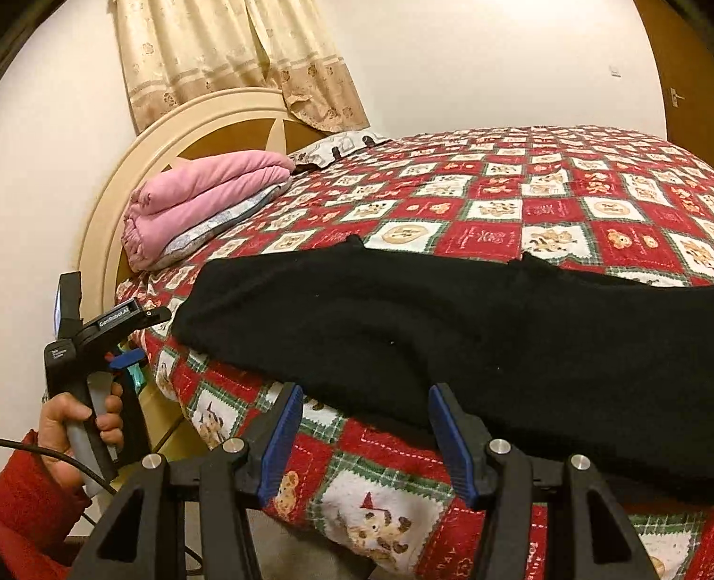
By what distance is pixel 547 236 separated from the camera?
254 millimetres

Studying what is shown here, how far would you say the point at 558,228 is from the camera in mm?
260

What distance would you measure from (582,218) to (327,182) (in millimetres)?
667

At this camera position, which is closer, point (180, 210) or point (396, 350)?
point (396, 350)

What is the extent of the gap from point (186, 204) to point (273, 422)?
765 millimetres

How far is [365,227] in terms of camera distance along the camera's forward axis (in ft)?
1.275

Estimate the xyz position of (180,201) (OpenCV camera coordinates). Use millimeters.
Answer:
(-468, -245, 642)

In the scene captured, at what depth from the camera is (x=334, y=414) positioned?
18.3 cm

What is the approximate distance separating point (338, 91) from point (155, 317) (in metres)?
1.874

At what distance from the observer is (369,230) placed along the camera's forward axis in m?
0.373

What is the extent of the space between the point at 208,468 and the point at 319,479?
0.388 ft

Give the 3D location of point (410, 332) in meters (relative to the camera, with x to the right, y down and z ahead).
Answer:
(0.036, 0.029, 0.191)

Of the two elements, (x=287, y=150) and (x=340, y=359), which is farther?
(x=287, y=150)

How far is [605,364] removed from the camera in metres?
0.119

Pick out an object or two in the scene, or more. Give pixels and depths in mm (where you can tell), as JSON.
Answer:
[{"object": "brown door", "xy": [685, 84]}, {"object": "black pants", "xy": [478, 334], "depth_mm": 174}, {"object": "curtain", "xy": [232, 55]}, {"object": "cream headboard", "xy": [180, 136], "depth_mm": 902}, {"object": "red patchwork quilt", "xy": [492, 235], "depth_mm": 286}, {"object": "folded pink blanket", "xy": [204, 197], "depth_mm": 693}]

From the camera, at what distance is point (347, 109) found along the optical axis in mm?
1662

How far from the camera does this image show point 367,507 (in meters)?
0.129

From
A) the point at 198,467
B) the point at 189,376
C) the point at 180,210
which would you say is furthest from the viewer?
the point at 180,210
